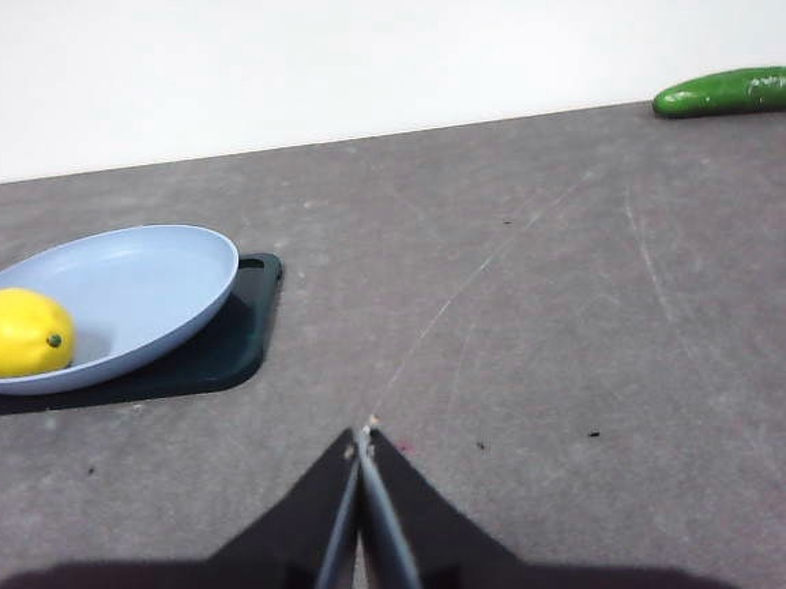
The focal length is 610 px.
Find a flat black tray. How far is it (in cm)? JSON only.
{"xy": [241, 346], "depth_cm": 38.7}
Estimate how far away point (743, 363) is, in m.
0.320
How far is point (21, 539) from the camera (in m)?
0.284
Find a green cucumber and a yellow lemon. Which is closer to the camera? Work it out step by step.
Green cucumber: at (721, 92), depth ≈ 61.1 cm
Yellow lemon: at (11, 333), depth ≈ 34.2 cm
Depths: 34.2 < 61.1
Answer: yellow lemon
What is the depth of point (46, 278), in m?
0.473
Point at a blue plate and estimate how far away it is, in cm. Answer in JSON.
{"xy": [154, 280], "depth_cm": 46.2}
